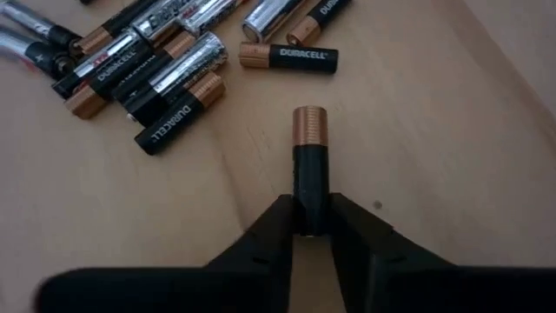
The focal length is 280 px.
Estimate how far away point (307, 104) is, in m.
0.123
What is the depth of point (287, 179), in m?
0.114
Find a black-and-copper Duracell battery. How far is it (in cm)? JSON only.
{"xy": [184, 112], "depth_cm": 11.6}
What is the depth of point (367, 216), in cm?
8.3
